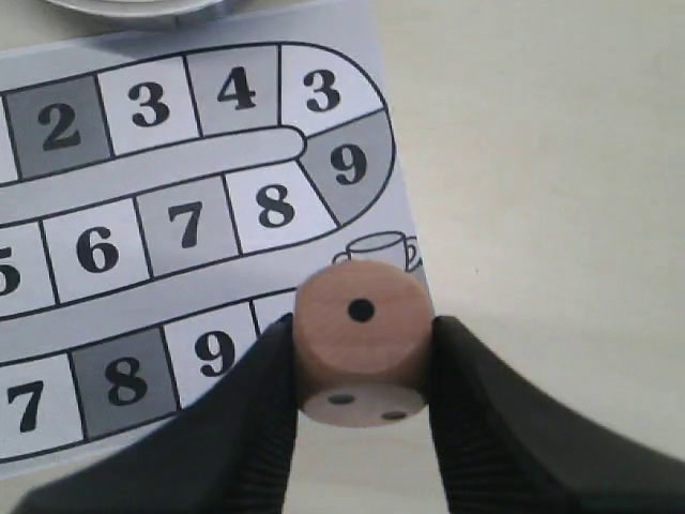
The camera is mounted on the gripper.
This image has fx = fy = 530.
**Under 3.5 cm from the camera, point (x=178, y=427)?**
No.

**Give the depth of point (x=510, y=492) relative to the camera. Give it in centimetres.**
Approx. 6.6 cm.

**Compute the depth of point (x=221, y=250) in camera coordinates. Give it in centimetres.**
Approx. 27.6 cm.

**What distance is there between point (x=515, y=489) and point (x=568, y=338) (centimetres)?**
Approx. 25.2 cm.

